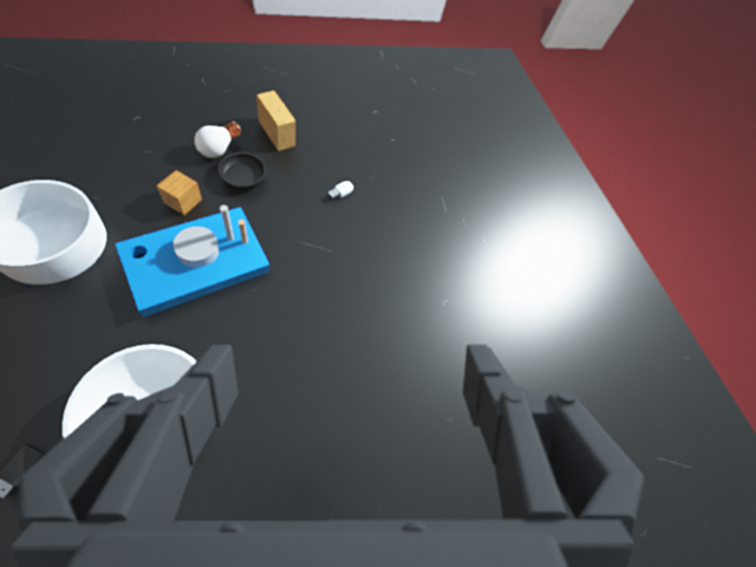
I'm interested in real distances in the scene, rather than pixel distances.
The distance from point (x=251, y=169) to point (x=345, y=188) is 114 millimeters.
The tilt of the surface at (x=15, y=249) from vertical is 90°.
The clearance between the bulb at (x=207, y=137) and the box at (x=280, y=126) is 34 millimeters.
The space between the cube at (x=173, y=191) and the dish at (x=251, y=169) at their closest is 30 millimeters.
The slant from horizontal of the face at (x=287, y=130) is 90°.
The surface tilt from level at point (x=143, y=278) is 0°.
